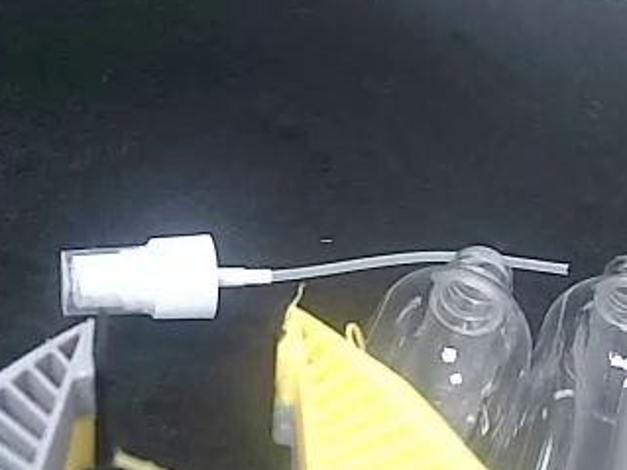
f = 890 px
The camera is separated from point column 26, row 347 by 23.2 cm.
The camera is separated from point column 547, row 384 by 23.7 cm.
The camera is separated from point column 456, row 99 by 37.4 cm.
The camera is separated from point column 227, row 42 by 35.5 cm.
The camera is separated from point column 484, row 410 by 22.2 cm.
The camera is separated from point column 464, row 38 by 41.1 cm.
